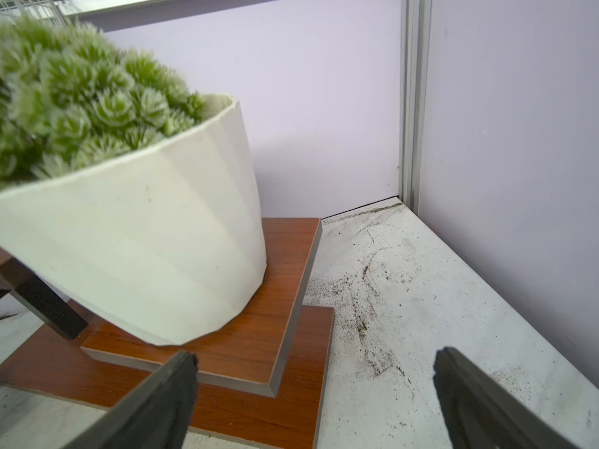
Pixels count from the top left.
Q1. What's the length of the vector from the point at (212, 309) to the tiered wooden stand at (254, 342), in metres?
A1. 0.034

Q2. What's the camera's distance to the tiered wooden stand at (254, 342), in metres?
A2. 0.169

Q3. Could you work out the distance between the point at (279, 264) and the point at (231, 225), in metres?
A3. 0.078

Q4. Relative to the camera, is the point at (200, 433) farther off than the point at (212, 309)? (Y/N)
A4. Y

Q5. By what amount is the point at (593, 116) deeper than the point at (231, 225), in metres?
A5. 0.037

Q6. Okay, the point at (546, 295) versus the point at (279, 264): which one's closer to the camera?
A6. point at (279, 264)

Q7. Please tell me the depth of the point at (318, 36) as seen from the camera. Answer in metres.
A7. 0.381

